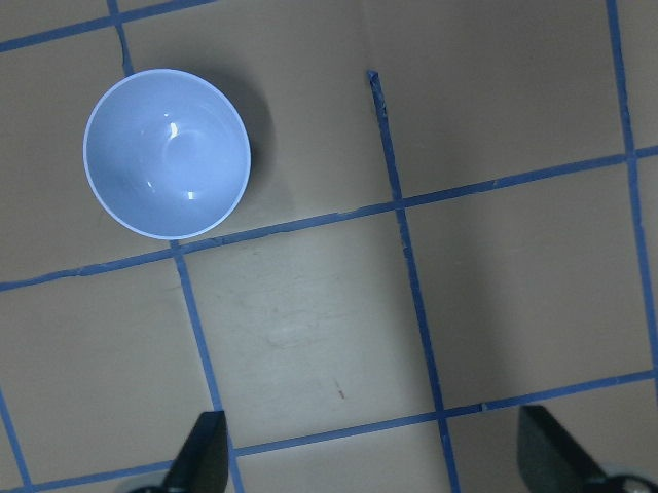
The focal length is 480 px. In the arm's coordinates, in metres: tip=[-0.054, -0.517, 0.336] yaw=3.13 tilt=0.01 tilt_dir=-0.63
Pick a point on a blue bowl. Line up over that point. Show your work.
Blue bowl: at (168, 156)
Going straight down, the gripper lands at: (349, 268)
Offset right in the image ≈ -0.181 m
Offset up in the image ≈ 0.120 m
Image right, in the arm's axes = (cos(yaw), sin(yaw)) = (cos(3.13), sin(3.13)) = (-1.000, 0.012)
Image up, in the arm's axes = (-sin(yaw), cos(yaw)) = (-0.012, -1.000)
Move = offset right × image right + offset up × image up = -0.181 × (-1.000, 0.012) + 0.120 × (-0.012, -1.000) = (0.180, -0.122) m
New position = tip + move = (-0.054, -0.517) + (0.180, -0.122) = (0.126, -0.639) m
Length of the move = √(0.180² + (-0.122)²) = 0.217 m
Lined up already (within 0.02 m)? 0.217 ≥ 0.02, so no
